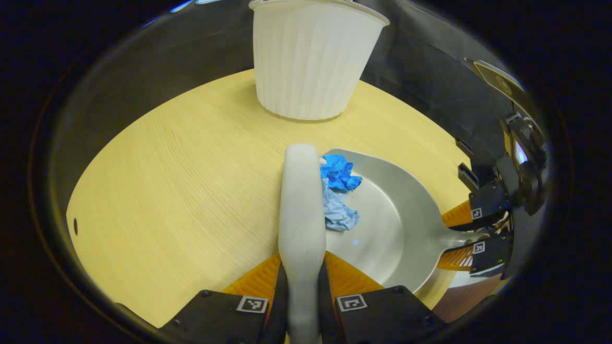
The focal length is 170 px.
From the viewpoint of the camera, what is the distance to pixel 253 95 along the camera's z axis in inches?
12.02

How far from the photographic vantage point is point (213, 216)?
164 mm

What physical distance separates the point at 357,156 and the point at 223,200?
7.08 inches

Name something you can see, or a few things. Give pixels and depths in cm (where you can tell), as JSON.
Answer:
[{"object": "table", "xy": [175, 186], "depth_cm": 17.3}, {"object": "white bin", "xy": [311, 56]}, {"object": "broom", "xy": [300, 207], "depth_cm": 12.7}]

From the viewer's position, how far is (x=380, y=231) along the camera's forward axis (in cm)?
18.1

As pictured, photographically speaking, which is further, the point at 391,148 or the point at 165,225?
the point at 391,148

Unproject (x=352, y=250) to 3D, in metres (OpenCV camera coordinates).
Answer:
(0.053, 0.100, 0.162)

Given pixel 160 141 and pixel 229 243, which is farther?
pixel 160 141

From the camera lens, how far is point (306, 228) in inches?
4.64

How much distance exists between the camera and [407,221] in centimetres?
18.6

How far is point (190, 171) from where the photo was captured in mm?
190

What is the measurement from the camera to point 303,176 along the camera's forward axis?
0.145 metres

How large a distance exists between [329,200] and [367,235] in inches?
2.78

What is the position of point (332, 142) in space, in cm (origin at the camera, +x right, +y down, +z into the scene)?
(4.3, -5.5, 26.1)

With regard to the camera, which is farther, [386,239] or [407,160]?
[407,160]

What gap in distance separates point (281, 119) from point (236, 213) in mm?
189

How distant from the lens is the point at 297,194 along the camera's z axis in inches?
5.26

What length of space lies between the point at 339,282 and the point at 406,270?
121mm
